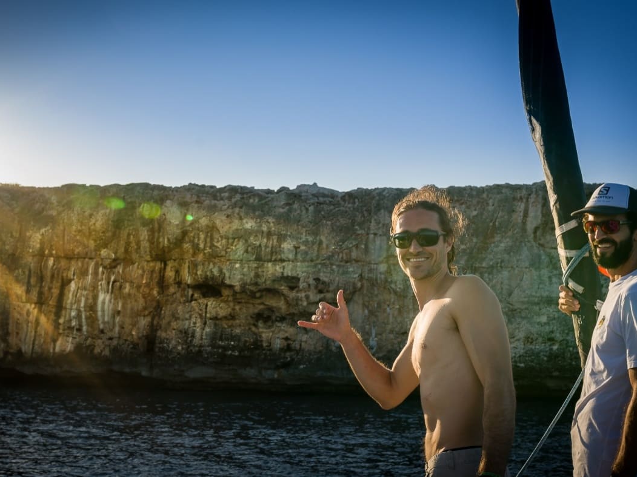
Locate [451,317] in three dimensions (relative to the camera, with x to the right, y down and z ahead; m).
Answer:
(0.60, 0.36, 2.65)

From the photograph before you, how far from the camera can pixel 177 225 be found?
18.9m

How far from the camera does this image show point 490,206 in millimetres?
18568

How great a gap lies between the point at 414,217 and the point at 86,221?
18273 millimetres

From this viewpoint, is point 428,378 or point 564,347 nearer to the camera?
point 428,378

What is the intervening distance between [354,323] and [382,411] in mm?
3906

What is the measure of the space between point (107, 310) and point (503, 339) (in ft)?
59.0

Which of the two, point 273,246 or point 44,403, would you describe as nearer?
point 44,403

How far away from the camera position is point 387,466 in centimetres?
1054

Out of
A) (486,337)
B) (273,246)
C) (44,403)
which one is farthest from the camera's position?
(273,246)

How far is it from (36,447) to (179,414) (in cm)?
395

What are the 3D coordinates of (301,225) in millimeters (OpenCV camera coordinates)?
(-567, -427, 18866)

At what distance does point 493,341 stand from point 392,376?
899mm

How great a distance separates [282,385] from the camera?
18136 millimetres

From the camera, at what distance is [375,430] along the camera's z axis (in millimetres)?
13178

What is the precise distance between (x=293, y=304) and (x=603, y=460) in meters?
16.0

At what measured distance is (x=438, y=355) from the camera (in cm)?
271

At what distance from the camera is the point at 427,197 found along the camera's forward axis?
10.3 ft

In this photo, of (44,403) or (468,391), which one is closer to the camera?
(468,391)

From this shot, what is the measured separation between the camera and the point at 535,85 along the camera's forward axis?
2.51m

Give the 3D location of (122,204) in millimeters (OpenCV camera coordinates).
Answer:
(-6744, -1155, 19306)

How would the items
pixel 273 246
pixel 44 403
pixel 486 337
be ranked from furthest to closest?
pixel 273 246
pixel 44 403
pixel 486 337

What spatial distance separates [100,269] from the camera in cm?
1886
